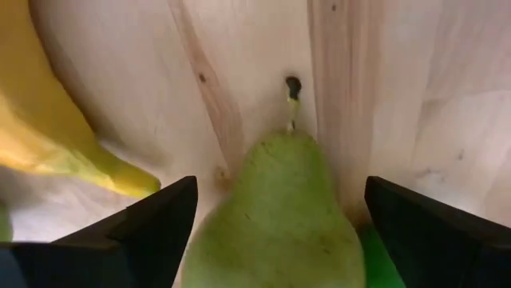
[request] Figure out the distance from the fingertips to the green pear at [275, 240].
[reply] The green pear at [275, 240] is 2.4 centimetres away.
